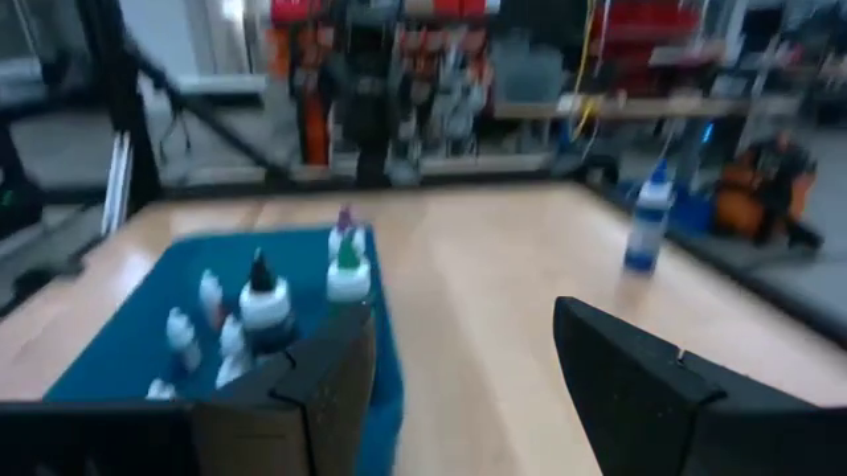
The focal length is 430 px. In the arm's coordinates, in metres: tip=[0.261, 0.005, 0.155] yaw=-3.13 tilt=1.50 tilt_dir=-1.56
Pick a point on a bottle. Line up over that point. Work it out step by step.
Bottle: pixel (654, 202)
Going straight down, the gripper lands: below the image
Error right in the image ≈ 0.229 m
Error up in the image ≈ 0.332 m
Image right, in the arm's axes = (cos(yaw), sin(yaw)) = (cos(-3.13), sin(-3.13)) = (-1.000, -0.012)
Image up, in the arm's axes = (-sin(yaw), cos(yaw)) = (0.012, -1.000)
Move = error right × image right + error up × image up = 0.229 × (-1.000, -0.012) + 0.332 × (0.012, -1.000) = (-0.225, -0.335) m
Goal = tip + move = (0.261, 0.005) + (-0.225, -0.335) = (0.036, -0.330) m
Length of the move = √((-0.225)² + (-0.335)²) = 0.404 m
Lined up already (within 0.02 m)? 0.404 ≥ 0.02, so no
